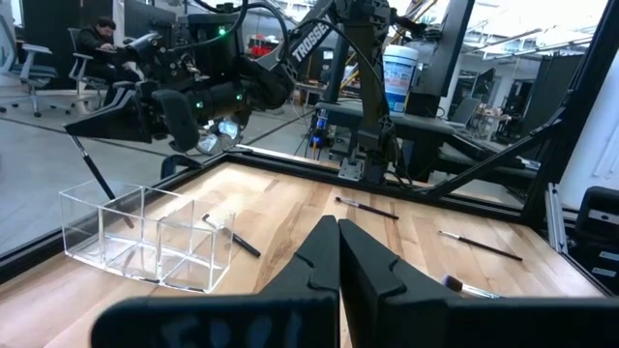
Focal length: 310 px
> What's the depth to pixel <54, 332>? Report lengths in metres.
Pixel <54, 332> sits about 0.23 m away.
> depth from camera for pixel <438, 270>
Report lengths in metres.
Somewhere near 0.37 m.
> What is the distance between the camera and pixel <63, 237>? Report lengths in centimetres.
Pixel <63, 237> sits about 31 cm away.
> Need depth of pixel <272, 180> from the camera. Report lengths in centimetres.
Somewhere near 52 cm.
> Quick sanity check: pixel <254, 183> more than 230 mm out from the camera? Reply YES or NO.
YES
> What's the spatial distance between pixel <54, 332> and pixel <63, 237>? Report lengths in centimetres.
roughly 12 cm
